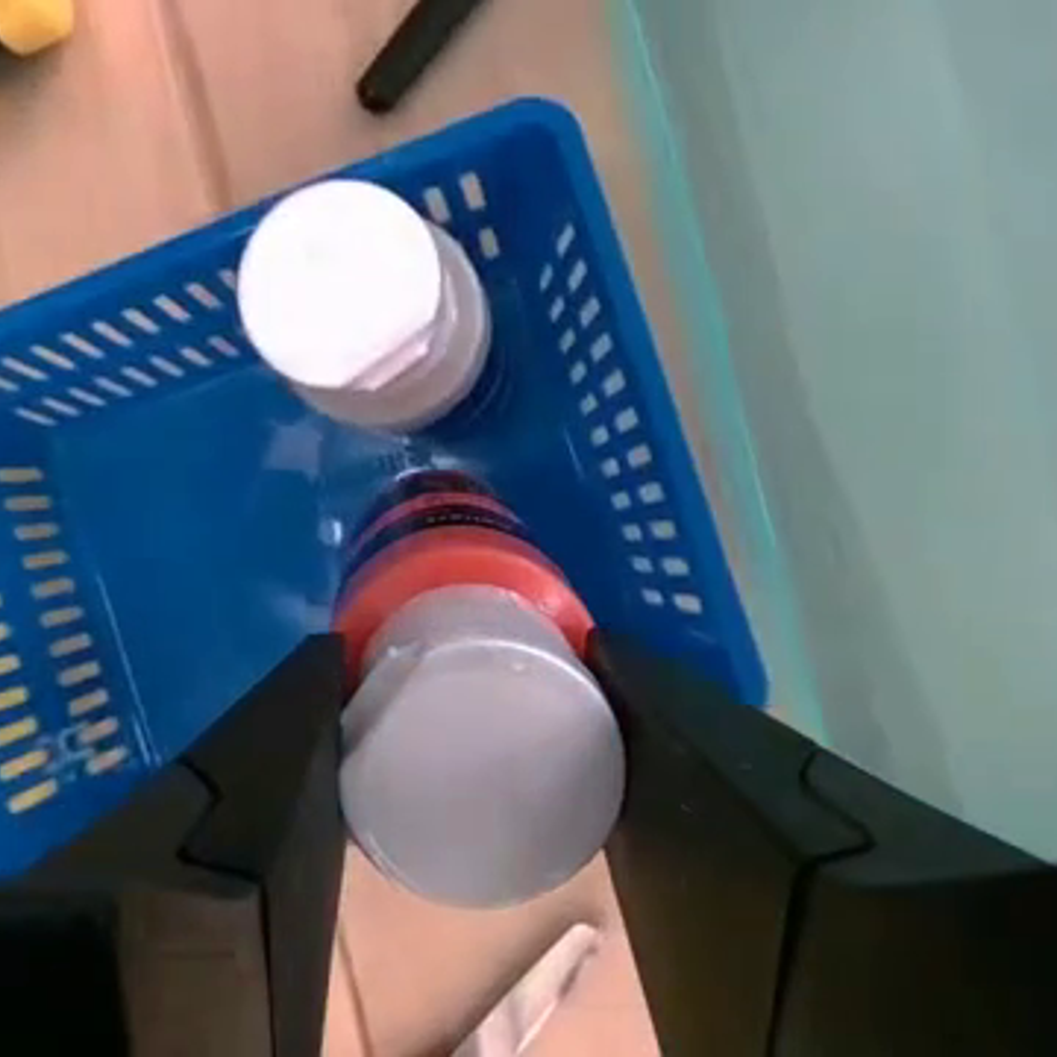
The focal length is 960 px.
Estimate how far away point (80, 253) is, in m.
0.238
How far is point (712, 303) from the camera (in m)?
0.211
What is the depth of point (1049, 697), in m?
0.199
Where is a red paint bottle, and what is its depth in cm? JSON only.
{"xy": [444, 568], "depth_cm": 11.4}
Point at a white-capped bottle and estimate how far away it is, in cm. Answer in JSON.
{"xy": [356, 295], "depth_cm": 12.2}
